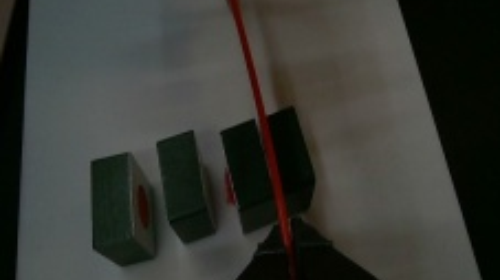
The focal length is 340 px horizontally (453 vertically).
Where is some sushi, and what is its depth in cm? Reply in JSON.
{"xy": [194, 186], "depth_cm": 17.2}
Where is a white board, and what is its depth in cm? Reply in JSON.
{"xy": [133, 80], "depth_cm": 22.8}
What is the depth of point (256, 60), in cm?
23.4
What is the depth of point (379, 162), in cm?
21.8
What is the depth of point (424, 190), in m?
0.214
